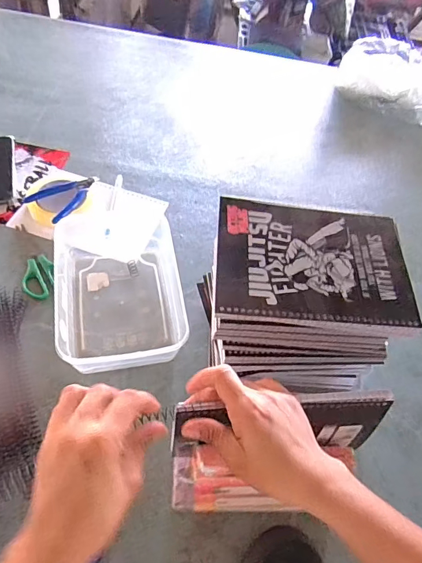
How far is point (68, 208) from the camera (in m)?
0.67
